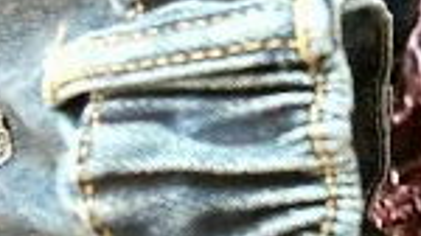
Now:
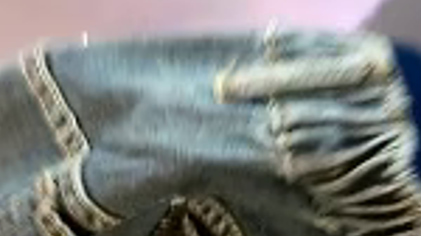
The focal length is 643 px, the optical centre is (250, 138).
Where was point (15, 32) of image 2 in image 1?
out of view
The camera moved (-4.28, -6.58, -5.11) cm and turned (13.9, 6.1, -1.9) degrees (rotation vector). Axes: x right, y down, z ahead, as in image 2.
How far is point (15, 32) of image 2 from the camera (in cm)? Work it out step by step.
Same point in image 1: out of view, so can't triangulate
Depth by eye ~ 30.7 cm
